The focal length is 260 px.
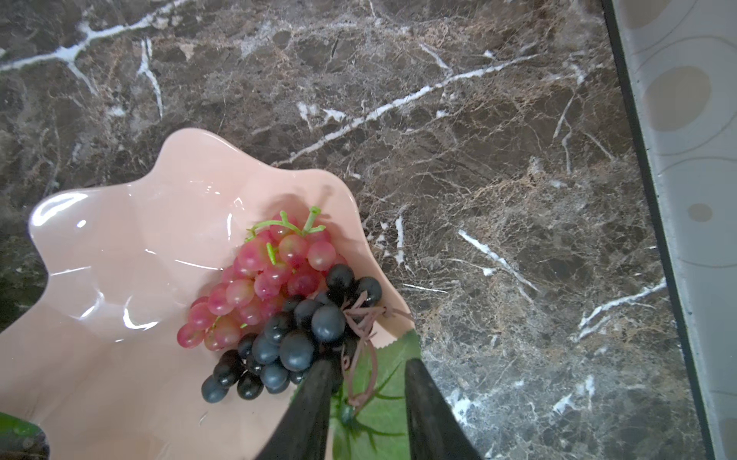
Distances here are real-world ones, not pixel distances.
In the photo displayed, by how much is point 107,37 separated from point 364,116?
0.24 meters

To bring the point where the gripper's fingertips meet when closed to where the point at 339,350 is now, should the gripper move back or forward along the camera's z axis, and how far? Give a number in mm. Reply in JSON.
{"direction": "forward", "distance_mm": 42}

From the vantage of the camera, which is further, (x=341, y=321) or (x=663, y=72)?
(x=663, y=72)

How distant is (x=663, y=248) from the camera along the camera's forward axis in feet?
0.77

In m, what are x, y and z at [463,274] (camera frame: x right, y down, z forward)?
(0.084, 0.039, 0.228)

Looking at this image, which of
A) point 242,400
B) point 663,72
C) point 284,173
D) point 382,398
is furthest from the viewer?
point 663,72

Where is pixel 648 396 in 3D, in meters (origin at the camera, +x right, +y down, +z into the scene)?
(0.246, 0.138, 0.225)

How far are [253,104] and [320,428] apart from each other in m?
0.24

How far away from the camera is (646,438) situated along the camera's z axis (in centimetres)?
22.3

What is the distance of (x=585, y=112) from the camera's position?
241 mm

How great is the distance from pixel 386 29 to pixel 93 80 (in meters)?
0.27

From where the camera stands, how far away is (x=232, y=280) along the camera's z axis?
0.614 ft

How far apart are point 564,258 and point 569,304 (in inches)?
1.51

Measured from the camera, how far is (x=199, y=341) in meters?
0.20

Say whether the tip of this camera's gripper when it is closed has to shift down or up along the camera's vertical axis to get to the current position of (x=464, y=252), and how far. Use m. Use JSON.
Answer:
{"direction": "up", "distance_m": 0.030}

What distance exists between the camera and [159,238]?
0.20 m

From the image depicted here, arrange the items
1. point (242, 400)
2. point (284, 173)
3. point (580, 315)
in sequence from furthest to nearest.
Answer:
point (580, 315) > point (242, 400) > point (284, 173)

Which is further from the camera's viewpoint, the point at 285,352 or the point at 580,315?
the point at 580,315

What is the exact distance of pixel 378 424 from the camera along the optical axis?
11.6cm

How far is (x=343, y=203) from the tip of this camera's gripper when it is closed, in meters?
0.10

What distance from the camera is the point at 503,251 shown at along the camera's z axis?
23.0 centimetres

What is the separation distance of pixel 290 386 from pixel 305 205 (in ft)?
0.45

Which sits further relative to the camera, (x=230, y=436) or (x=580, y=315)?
(x=580, y=315)

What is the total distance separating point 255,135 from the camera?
0.23 m

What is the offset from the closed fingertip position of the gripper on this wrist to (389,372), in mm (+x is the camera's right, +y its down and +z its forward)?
(12, 21, 41)

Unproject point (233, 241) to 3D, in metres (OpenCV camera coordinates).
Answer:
(-0.109, 0.011, 0.209)

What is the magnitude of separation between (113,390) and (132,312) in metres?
0.05
